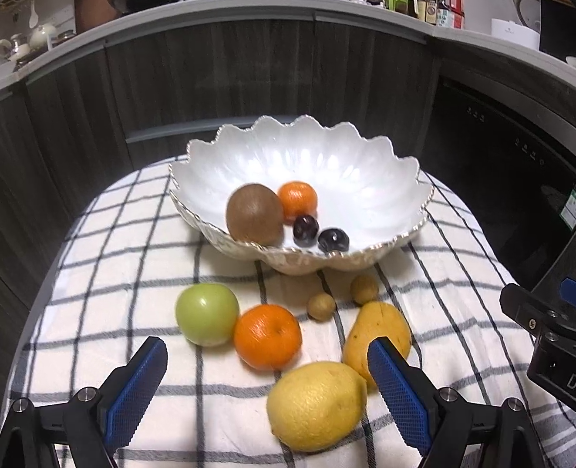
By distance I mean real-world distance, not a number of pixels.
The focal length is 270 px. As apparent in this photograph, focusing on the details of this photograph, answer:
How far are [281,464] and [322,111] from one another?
0.836 m

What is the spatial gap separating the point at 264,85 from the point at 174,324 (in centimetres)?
70.9

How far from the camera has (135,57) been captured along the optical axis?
0.556 meters

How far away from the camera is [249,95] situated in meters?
0.708

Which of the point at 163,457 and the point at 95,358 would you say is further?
the point at 95,358

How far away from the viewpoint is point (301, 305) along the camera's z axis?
0.741 feet

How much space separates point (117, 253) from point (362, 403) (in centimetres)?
28.3

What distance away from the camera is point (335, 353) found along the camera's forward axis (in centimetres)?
19.1

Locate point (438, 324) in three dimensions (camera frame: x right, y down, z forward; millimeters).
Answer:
(142, 79, 211)

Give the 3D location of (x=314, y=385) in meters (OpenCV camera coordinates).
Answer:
(0.016, 0.079, 0.124)

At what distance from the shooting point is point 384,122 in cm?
79.7

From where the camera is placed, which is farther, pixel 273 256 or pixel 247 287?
pixel 247 287

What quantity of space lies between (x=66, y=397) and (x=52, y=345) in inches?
2.35

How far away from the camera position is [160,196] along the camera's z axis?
344mm

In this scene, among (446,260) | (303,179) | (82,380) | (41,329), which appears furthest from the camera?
(303,179)

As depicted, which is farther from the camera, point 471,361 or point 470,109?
point 470,109

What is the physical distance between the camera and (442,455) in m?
0.041

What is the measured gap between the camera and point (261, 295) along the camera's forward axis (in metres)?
0.232

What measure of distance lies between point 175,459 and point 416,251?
1.002 feet

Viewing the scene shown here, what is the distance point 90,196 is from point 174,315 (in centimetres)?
92.9

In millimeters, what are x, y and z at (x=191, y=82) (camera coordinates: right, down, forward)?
(-265, -449, 651)

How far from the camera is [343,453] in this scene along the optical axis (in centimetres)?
13.1

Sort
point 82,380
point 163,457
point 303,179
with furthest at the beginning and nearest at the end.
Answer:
point 303,179 > point 82,380 > point 163,457
